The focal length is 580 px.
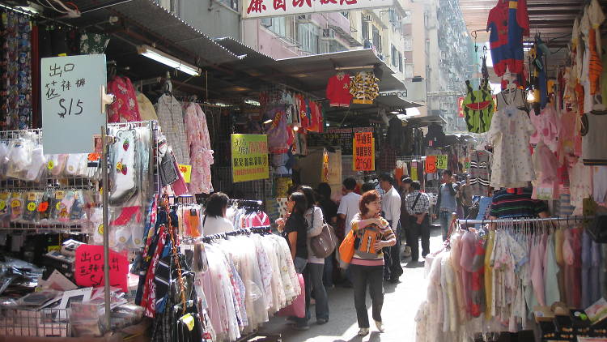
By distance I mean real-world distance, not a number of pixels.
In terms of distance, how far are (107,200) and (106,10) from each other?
2.48 metres

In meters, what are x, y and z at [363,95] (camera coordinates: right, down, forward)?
(1.07, -1.35, 10.39)

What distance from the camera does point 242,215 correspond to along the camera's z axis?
7.67m

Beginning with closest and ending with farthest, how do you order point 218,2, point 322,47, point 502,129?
point 502,129 → point 218,2 → point 322,47

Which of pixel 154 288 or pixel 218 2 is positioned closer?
pixel 154 288

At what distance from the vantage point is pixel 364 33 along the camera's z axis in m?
34.7

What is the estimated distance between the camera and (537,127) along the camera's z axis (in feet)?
21.0

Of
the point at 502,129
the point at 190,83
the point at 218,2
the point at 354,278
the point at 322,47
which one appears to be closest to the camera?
the point at 502,129

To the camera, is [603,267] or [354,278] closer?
[603,267]

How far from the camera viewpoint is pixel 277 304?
6.56m

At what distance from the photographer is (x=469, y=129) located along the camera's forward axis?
9.78 meters

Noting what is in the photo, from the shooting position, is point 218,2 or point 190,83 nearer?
point 190,83

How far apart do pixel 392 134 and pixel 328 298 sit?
7.94 meters

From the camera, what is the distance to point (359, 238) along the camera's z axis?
23.7ft

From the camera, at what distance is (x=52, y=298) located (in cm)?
457

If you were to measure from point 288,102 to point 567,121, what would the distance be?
5319 mm

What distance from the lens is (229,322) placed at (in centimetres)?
536

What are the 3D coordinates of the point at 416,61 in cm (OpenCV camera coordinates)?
(982, -947, 5072)

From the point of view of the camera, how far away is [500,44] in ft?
19.6

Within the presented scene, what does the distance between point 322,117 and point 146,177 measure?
8.11m

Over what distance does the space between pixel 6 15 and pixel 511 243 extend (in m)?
5.15

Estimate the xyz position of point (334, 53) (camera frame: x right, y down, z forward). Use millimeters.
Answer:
(490, -1839, 9164)

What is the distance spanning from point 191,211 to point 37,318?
6.98ft
